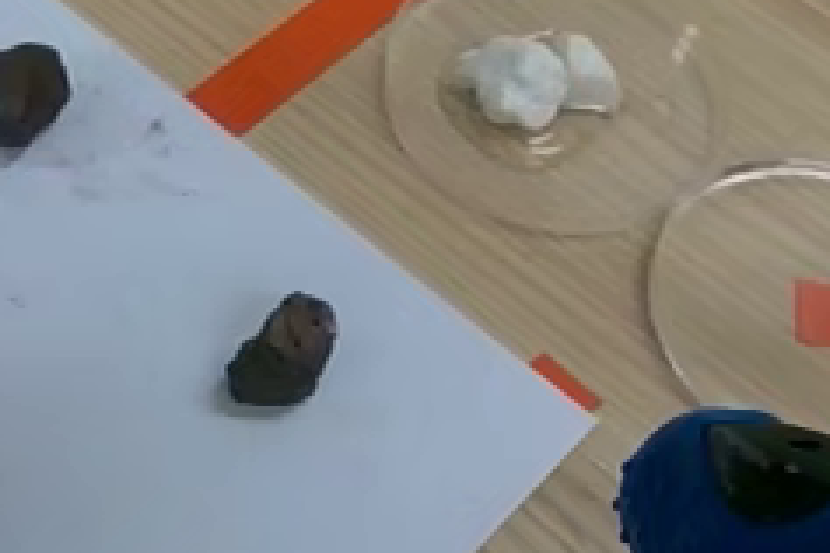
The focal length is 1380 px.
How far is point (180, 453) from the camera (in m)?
0.316
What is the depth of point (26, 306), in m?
0.333
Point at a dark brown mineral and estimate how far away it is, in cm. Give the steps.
Pixel: (274, 369)
Endpoints: (245, 404), (329, 310)
Size in pixels = sqrt((329 - 245)**2 + (404 - 310)**2) = 126 px
Physical size ~ 2.9 cm
Depth = focal length * physical size / size in pixels = 1380 * 2.9 / 126 = 31.8 cm
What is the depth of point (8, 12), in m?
0.377
